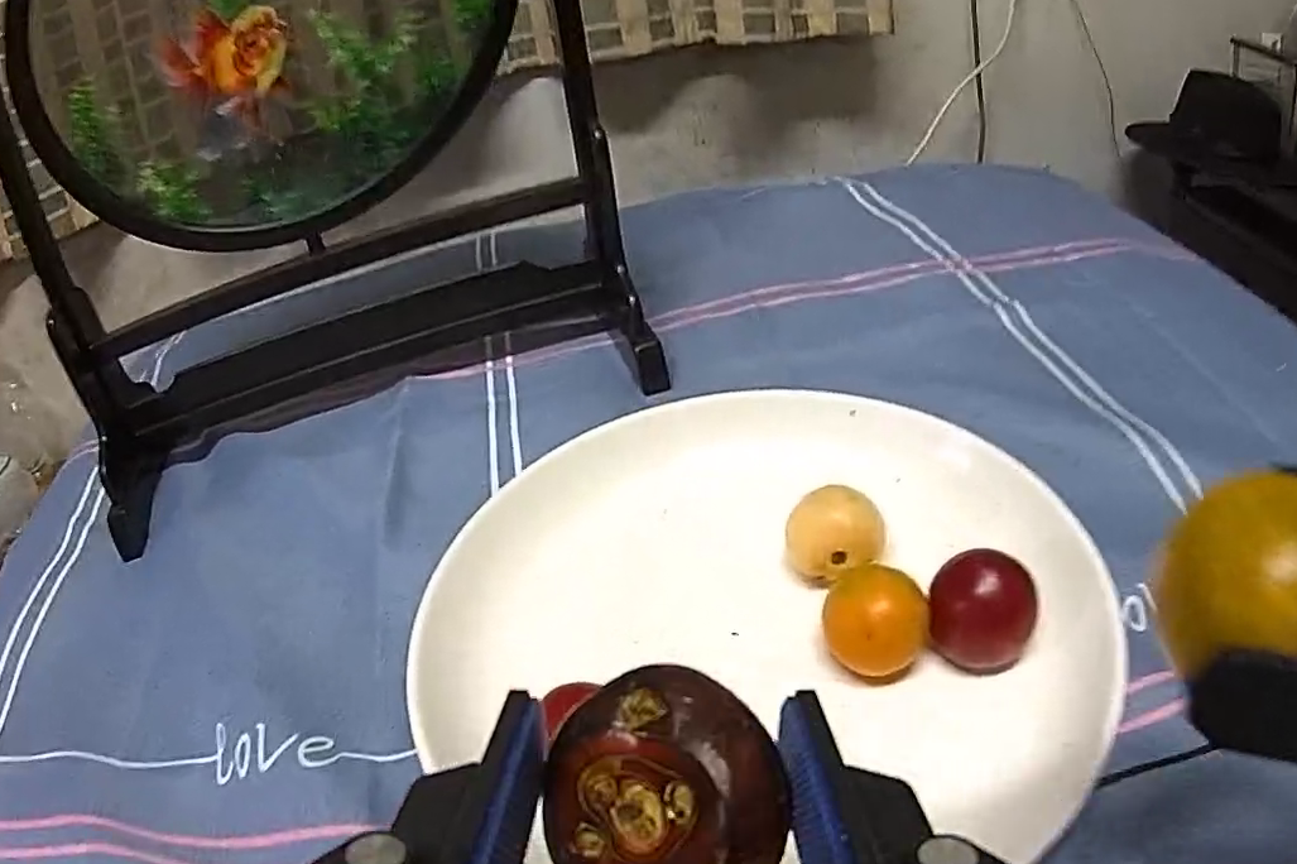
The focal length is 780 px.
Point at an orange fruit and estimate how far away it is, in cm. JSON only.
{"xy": [872, 613], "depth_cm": 24.9}
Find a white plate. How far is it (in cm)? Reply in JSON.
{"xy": [633, 545], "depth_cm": 32.9}
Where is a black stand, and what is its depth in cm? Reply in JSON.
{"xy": [149, 425], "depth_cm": 42.9}
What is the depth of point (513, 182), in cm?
101.6
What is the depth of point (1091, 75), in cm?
100.3
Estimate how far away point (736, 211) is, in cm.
58.3
